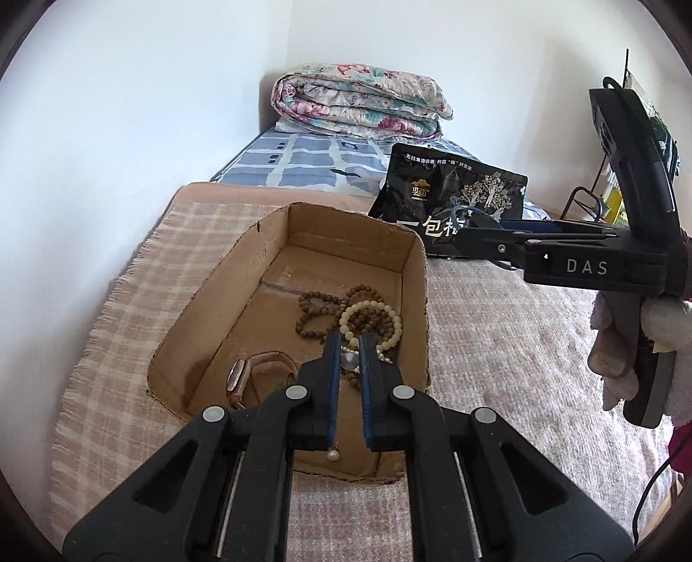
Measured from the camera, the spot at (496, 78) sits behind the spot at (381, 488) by 99.1 centimetres.
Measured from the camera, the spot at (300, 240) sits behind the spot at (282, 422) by 27.2 centimetres.
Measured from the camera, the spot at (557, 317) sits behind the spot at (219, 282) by 9.8 centimetres.
